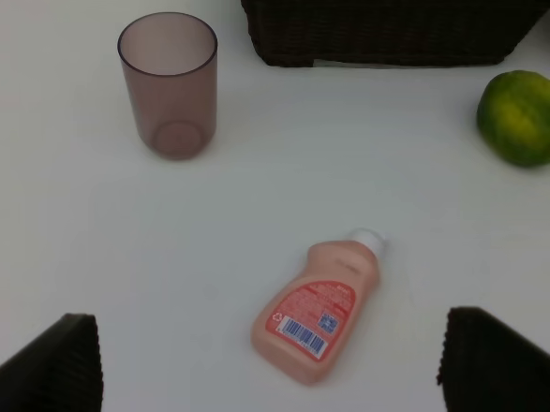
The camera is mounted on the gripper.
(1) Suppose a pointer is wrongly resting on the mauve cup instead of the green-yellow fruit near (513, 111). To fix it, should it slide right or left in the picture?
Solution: right
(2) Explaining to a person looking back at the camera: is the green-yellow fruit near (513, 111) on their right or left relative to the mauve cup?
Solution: left
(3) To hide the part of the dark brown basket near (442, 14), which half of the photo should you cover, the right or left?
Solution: right
